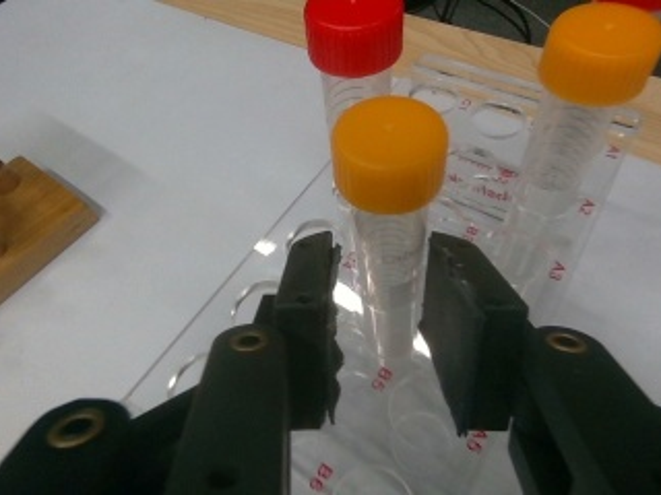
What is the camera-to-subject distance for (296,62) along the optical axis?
0.300m

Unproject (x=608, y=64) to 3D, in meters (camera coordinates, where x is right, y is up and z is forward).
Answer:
(0.053, 0.035, 0.084)

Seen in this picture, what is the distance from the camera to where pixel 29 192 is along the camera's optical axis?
0.238 metres

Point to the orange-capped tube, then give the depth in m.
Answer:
(391, 219), 0.070 m

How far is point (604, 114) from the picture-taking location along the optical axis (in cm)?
9.5

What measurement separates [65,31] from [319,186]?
0.284 metres

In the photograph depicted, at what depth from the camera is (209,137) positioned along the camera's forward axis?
0.269 m

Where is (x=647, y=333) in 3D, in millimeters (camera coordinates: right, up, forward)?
(124, -33, 172)

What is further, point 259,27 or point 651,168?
point 259,27

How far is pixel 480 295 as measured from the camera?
74mm

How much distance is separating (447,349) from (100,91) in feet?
1.032

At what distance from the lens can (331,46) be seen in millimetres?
91

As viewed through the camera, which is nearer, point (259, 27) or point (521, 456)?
point (521, 456)

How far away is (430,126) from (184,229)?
7.08 inches

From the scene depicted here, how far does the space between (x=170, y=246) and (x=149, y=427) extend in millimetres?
175

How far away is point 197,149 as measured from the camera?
265mm

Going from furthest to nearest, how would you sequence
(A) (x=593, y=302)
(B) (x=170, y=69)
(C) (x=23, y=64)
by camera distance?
(C) (x=23, y=64), (B) (x=170, y=69), (A) (x=593, y=302)

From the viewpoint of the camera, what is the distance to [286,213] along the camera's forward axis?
0.750 feet
